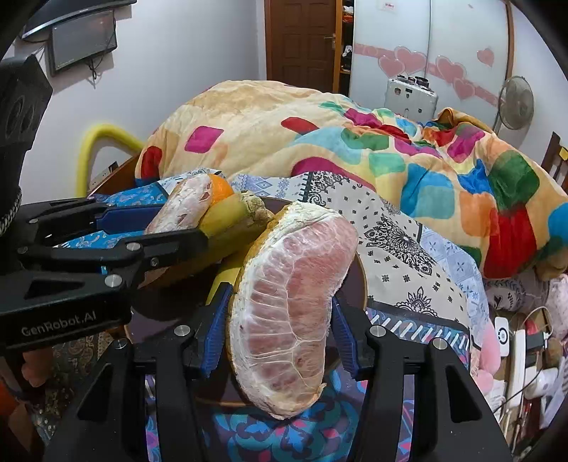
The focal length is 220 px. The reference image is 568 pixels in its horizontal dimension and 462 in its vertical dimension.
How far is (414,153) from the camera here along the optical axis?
0.420 m

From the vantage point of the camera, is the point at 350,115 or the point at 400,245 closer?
the point at 400,245

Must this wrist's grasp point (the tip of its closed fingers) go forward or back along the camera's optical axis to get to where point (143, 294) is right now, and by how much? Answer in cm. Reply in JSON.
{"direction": "forward", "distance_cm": 2.4}

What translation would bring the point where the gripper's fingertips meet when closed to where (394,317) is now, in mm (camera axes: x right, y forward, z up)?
(92, 20, -29)

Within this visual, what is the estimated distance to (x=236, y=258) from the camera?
0.482 feet

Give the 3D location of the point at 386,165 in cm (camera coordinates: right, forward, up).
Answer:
(21.2, 37.6, 13.7)

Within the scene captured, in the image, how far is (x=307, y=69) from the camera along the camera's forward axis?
191.0 centimetres

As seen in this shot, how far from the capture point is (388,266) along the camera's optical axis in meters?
0.176

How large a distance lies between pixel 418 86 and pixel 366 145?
1209 millimetres

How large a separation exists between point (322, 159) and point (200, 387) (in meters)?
0.334

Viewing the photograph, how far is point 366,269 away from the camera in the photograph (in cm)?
17.7

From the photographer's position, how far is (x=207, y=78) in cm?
145.7

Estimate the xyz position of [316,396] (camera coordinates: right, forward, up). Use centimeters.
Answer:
(1.9, 8.3, -7.6)

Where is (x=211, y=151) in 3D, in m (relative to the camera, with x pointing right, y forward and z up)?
(-0.143, 0.439, 0.183)

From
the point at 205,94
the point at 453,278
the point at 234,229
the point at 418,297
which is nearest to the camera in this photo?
the point at 234,229

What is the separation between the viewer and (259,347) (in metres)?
0.090

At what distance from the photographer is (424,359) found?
0.058 meters

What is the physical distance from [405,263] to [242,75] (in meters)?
2.484

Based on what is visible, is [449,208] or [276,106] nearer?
[449,208]

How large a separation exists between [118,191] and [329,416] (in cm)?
74.2

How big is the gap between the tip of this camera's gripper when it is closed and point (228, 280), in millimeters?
35

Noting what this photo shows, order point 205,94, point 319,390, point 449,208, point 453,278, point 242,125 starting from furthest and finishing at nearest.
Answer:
point 205,94 > point 242,125 > point 449,208 > point 453,278 > point 319,390

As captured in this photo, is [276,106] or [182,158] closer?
[182,158]

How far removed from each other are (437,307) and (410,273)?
0.041m

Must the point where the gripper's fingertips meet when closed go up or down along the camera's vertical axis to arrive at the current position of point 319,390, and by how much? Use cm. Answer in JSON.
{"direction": "down", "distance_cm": 3.7}

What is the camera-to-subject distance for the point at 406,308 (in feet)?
0.495

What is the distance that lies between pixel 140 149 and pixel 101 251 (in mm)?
1421
